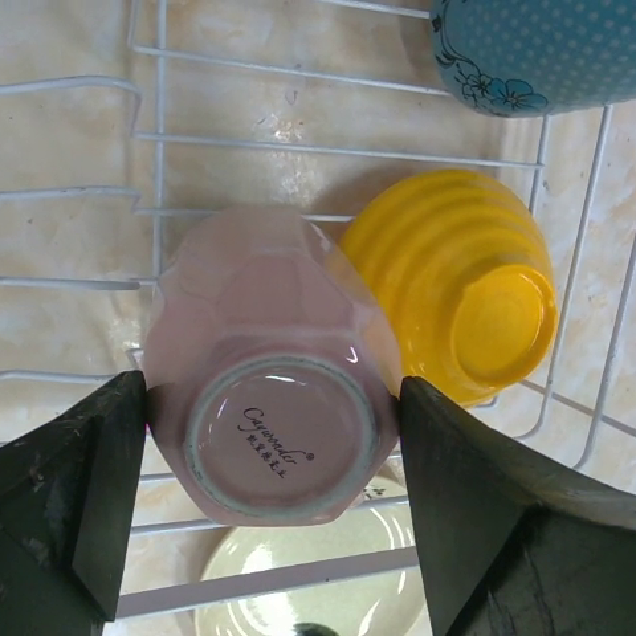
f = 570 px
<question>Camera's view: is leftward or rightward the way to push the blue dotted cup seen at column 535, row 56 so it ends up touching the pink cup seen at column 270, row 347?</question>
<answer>Leftward</answer>
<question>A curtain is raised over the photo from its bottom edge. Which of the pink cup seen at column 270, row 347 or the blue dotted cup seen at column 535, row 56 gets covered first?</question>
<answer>The pink cup</answer>
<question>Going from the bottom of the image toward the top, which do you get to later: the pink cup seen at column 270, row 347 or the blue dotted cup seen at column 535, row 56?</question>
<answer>The blue dotted cup</answer>
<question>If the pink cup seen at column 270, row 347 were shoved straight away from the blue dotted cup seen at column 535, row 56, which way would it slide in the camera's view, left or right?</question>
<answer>Left</answer>
